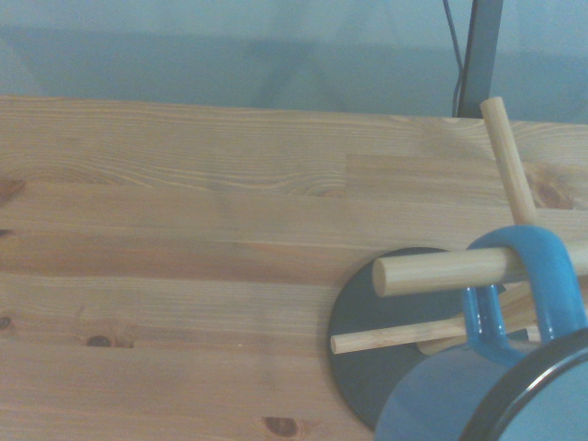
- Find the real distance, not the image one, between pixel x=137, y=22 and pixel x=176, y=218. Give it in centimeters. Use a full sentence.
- Taking depth into account, pixel x=137, y=22 and pixel x=176, y=218 are 49.2 cm apart.
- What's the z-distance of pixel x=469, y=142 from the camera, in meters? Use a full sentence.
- Pixel x=469, y=142 is at a depth of 0.508 m.
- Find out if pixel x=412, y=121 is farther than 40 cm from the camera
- Yes
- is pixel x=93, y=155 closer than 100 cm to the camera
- Yes
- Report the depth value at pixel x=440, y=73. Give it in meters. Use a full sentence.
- The depth of pixel x=440, y=73 is 0.896 m.
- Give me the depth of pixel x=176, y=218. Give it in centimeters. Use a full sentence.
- The camera is separated from pixel x=176, y=218 by 47.9 cm.
